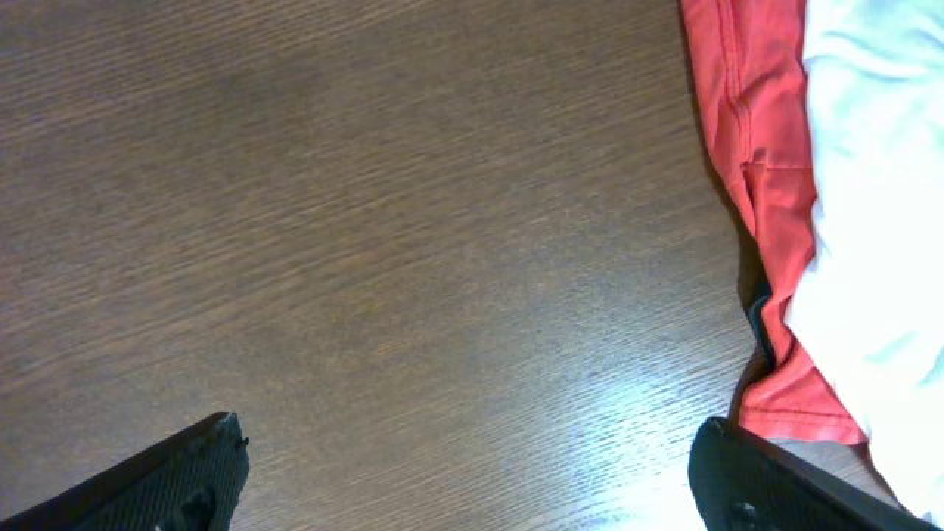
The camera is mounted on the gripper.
<question>The white garment near x=866, y=307 — left of the gripper or not? Reply YES or NO.</question>
<answer>NO</answer>
<question>how far do the fingers have to go forward to get to the white garment near x=866, y=307
Give it in millimetres. A rough figure will do.</question>
<answer>approximately 131 mm</answer>
<question>Which way is the red garment near x=745, y=31, left or right of the gripper jaws?</question>
<answer>right</answer>
<question>Question for the scene: gripper goes 85 mm ahead in its facing direction — is the red garment near x=745, y=31 still beyond it? Reply YES or NO.</question>
<answer>YES</answer>
